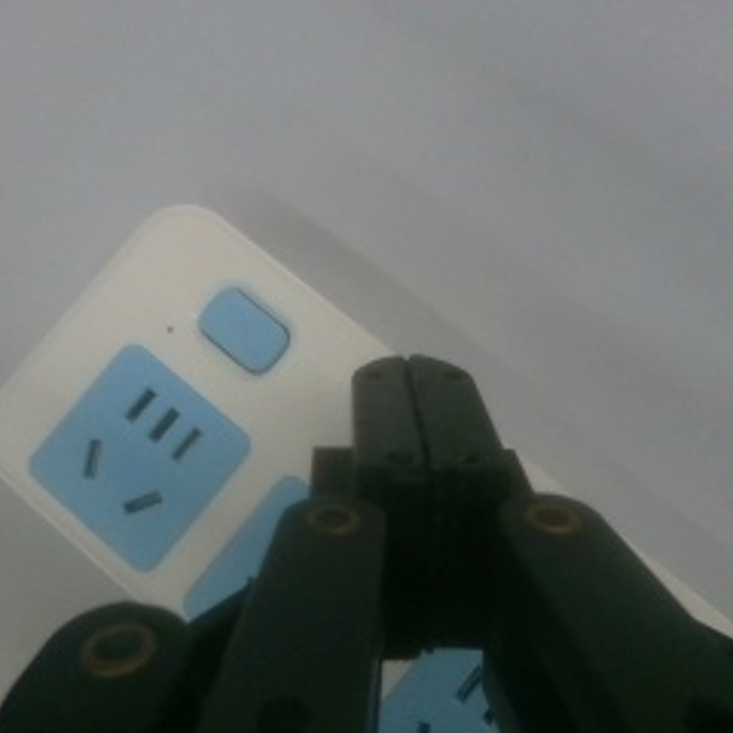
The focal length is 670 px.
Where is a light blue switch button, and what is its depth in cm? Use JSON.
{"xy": [242, 328], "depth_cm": 13.3}
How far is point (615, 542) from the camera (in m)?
0.067
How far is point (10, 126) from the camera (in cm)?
17.6
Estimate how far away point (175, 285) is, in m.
0.136
